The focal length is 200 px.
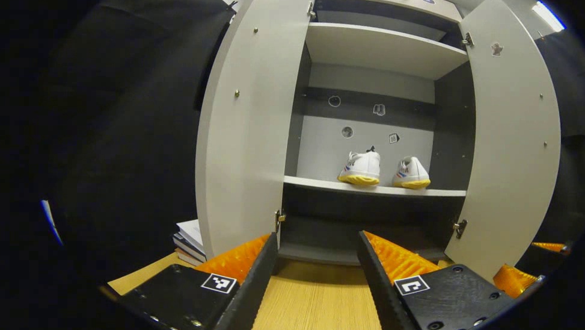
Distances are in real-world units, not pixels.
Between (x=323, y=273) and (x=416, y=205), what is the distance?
0.47 m

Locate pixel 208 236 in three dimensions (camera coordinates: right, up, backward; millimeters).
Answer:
(-114, -106, -220)

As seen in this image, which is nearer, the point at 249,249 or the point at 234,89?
the point at 249,249

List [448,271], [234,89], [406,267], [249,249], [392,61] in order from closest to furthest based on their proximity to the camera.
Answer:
[448,271], [406,267], [249,249], [234,89], [392,61]

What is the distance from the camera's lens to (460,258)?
284mm

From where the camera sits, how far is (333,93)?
68.2 cm

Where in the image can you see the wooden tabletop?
(315, 306)

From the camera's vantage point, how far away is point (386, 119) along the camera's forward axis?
65.0cm

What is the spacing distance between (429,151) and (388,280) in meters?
0.75

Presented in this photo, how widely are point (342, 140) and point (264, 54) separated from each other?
50.5 cm

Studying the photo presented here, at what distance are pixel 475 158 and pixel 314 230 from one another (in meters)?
0.57

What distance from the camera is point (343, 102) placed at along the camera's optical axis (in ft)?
2.23

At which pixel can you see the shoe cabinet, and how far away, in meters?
(385, 47), 0.449 meters

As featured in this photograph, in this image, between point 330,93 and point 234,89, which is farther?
point 330,93

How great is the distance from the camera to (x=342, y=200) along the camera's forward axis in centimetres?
71.5

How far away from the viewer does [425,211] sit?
0.58m

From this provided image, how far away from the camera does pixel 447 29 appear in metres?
0.36

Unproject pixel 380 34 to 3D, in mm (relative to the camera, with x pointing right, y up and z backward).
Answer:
(234, 422, -384)

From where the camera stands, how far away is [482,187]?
0.27m
